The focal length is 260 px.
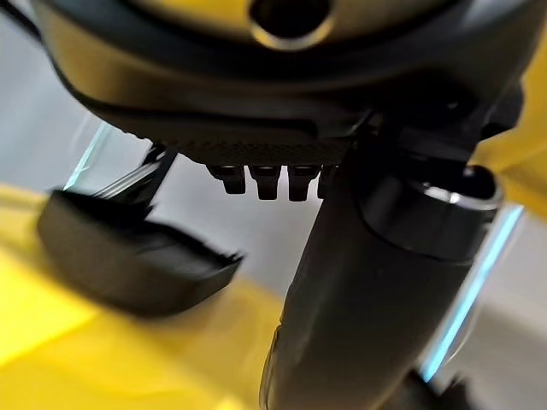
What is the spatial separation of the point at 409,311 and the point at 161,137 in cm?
7.2

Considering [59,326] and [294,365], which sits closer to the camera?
[294,365]

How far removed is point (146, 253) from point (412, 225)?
0.138m

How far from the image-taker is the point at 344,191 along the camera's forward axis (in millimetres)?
55

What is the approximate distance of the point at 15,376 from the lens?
87mm

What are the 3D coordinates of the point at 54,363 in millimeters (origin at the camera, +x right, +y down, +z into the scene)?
(-90, 58, 99)

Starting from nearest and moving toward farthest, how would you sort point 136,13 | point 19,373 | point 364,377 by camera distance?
1. point 136,13
2. point 364,377
3. point 19,373

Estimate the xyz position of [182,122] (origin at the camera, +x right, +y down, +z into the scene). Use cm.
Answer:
(-2.4, -2.1, 5.9)

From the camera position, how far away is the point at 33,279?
13.1cm

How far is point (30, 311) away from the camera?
11.4cm

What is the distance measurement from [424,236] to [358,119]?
1.04 inches

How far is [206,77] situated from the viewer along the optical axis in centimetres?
4.5

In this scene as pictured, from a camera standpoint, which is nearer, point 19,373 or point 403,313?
point 403,313

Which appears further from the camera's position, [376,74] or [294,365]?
[294,365]

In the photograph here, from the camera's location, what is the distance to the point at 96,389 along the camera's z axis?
9.7 cm

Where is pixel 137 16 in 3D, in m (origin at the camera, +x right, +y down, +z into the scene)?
(-0.024, -0.031, 0.040)

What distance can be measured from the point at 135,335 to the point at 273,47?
0.469 ft

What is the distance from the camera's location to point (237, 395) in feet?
0.421

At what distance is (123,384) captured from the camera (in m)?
0.104

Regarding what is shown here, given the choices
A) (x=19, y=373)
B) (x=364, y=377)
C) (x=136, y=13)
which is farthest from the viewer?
(x=19, y=373)

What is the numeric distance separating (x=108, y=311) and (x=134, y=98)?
12.5 centimetres

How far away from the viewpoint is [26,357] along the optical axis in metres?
0.095
